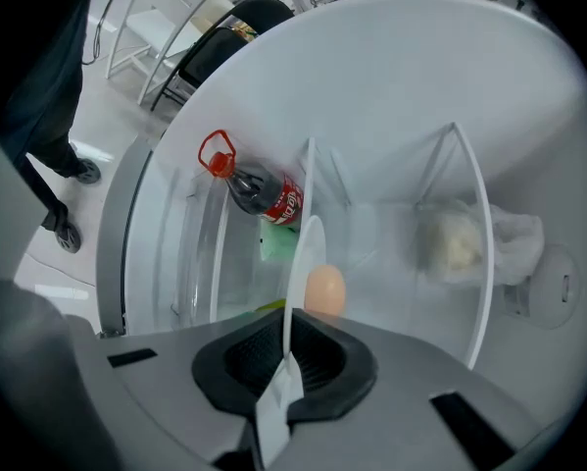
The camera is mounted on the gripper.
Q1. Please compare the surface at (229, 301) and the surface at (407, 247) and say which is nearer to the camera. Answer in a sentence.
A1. The surface at (407, 247) is nearer the lens.

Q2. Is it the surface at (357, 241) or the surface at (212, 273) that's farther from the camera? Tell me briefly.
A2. The surface at (357, 241), I'd say.

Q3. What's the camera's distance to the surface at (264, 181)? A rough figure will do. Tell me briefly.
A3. 24 cm.

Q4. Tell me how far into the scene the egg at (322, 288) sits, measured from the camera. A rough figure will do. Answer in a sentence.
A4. That's 13 cm.

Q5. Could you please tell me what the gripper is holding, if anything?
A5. The gripper is holding a thin white object.

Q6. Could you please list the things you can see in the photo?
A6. I can see a cola bottle with a red cap, a brown egg, a whitish plastic bag, a thin white object in the gripper, clear-sided compartments, chairs and part of a person.

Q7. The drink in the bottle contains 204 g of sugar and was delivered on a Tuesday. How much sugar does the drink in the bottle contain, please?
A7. 204 g

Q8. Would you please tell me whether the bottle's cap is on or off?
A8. The cap is on.

